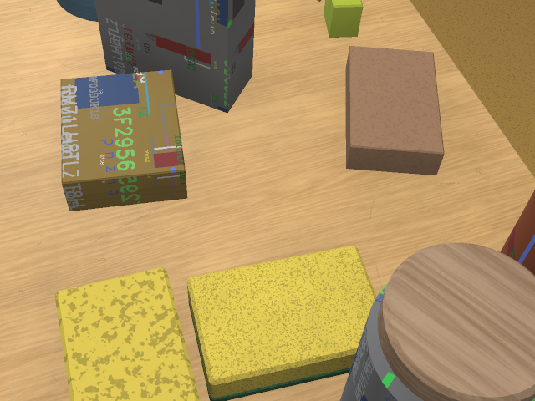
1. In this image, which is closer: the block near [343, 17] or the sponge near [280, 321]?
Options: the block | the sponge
the sponge
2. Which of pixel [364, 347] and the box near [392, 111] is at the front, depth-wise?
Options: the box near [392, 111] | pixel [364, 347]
pixel [364, 347]
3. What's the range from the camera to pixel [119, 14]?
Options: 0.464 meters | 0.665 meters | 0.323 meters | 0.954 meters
0.464 meters
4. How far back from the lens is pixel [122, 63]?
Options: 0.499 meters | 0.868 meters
0.499 meters
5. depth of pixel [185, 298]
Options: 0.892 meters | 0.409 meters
0.409 meters
